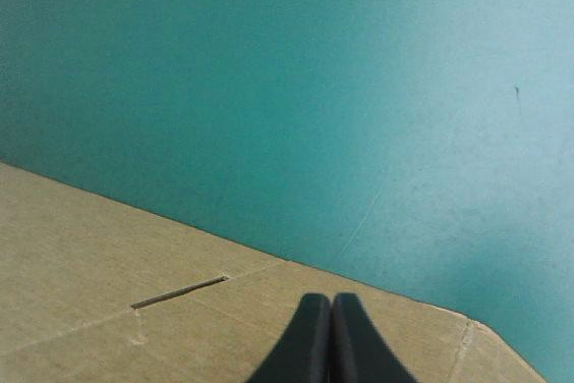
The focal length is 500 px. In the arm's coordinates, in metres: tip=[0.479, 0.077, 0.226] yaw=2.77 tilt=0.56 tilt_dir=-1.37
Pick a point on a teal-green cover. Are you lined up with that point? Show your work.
Teal-green cover: at (433, 140)
Spot straight below the gripper: (415, 288)
Offset right in the image ≈ 0.009 m
Offset up in the image ≈ 0.075 m
Image right, in the arm's axes = (cos(yaw), sin(yaw)) = (cos(2.77), sin(2.77)) = (-0.932, 0.363)
Image up, in the arm's axes = (-sin(yaw), cos(yaw)) = (-0.363, -0.932)
Move = offset right · image right + offset up · image up = 0.009 · (-0.932, 0.363) + 0.075 · (-0.363, -0.932) = (-0.036, -0.067) m
Target = tip + move = (0.479, 0.077) + (-0.036, -0.067) = (0.443, 0.010) m
Distance to move = √((-0.036)² + (-0.067)²) = 0.076 m
Lined up (within 0.02 m)? 0.076 ≥ 0.02, so no
